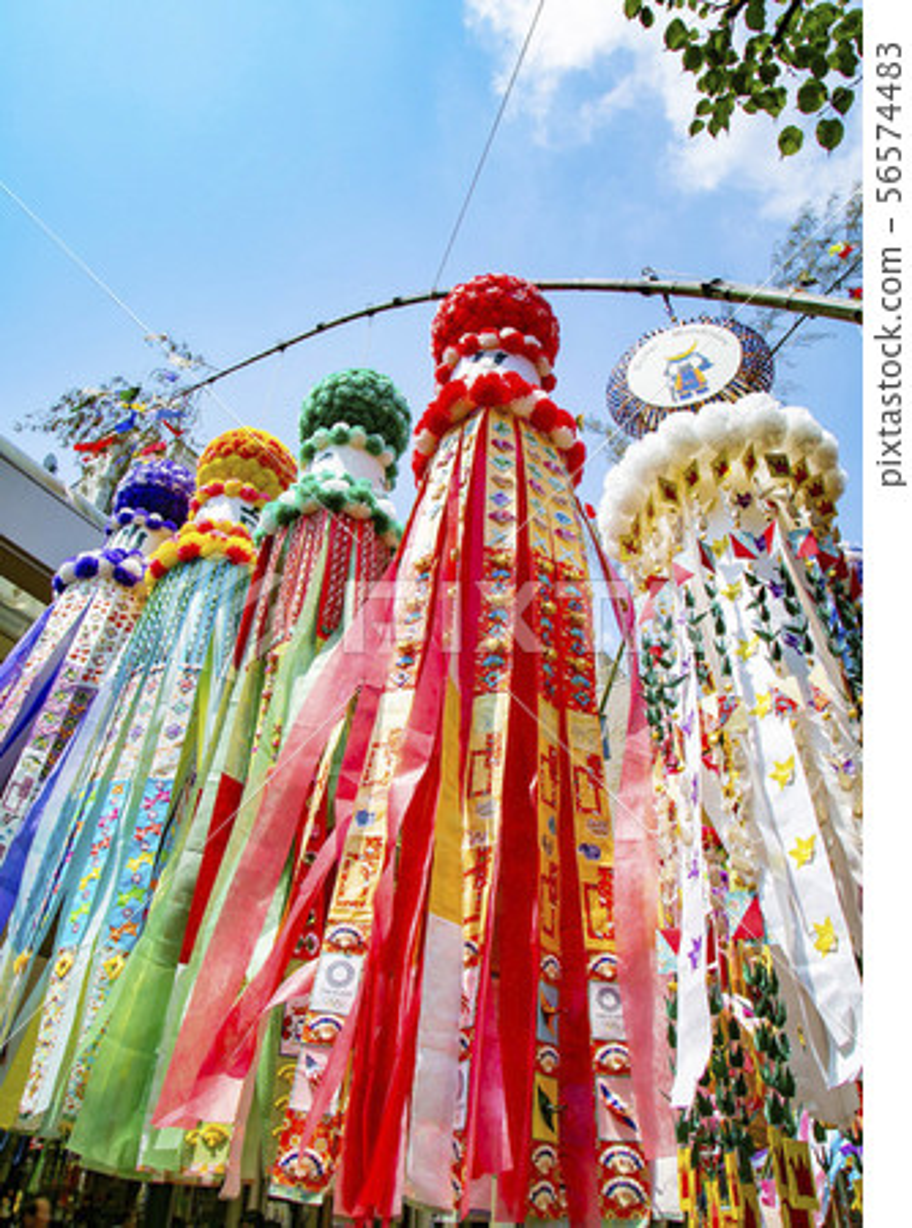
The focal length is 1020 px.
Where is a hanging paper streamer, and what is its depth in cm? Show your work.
Location: (749, 779)
Endpoints: (733, 410), (790, 1221)
Apparent size = √((790 − 733)² + (1221 − 410)²) = 813 px
Physical size ≈ 293.8 cm
Depth = focal length × physical size / apparent size = 1020 × 293.8 / 813 = 368.6 cm
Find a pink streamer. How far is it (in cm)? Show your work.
Location: (637, 904)
Endpoints: (588, 522), (653, 1155)
Apparent size = √((653 − 588)² + (1155 − 522)²) = 636 px
Physical size ≈ 222.7 cm
Depth = focal length × physical size / apparent size = 1020 × 222.7 / 636 = 357.2 cm
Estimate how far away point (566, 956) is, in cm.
351.5
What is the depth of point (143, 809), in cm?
509.9
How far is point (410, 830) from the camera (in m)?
3.639
